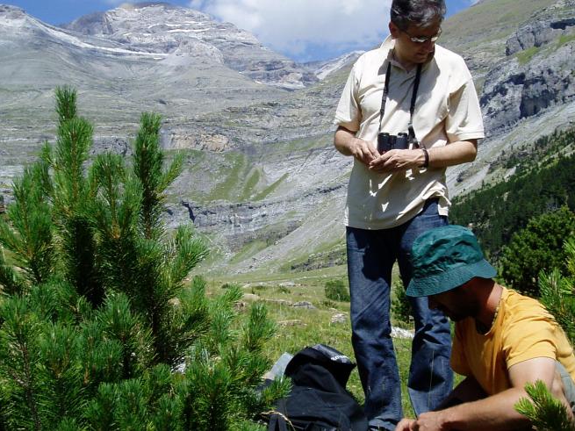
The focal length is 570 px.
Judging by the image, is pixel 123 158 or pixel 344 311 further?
pixel 344 311

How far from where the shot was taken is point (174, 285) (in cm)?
301

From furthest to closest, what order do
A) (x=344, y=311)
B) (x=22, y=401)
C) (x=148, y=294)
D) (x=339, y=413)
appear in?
(x=344, y=311) > (x=339, y=413) > (x=148, y=294) > (x=22, y=401)

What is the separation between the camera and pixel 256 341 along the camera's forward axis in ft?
8.89

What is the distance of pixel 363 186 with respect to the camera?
393 cm

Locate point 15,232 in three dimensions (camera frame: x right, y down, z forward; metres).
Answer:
(-1.47, 0.09, 3.09)

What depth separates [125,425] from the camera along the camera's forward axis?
7.51 ft

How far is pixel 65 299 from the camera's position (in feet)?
9.41

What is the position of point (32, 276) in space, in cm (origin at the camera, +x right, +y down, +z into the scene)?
(-138, 33, 310)

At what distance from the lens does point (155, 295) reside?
3.00 metres

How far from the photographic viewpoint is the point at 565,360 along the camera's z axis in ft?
8.55

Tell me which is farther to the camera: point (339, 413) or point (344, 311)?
point (344, 311)

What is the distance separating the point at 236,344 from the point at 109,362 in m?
0.57

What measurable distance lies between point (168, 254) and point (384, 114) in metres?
1.82

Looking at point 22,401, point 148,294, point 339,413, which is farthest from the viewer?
point 339,413

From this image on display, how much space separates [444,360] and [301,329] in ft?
18.0

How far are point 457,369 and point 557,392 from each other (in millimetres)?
909

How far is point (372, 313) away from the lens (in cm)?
382

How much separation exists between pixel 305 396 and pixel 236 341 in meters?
1.26

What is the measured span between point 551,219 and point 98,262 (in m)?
27.3

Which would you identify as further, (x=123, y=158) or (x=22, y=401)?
(x=123, y=158)

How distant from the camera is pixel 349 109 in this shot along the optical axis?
4183 millimetres

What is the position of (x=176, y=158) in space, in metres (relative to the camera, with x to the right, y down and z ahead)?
(-0.65, -0.33, 3.35)
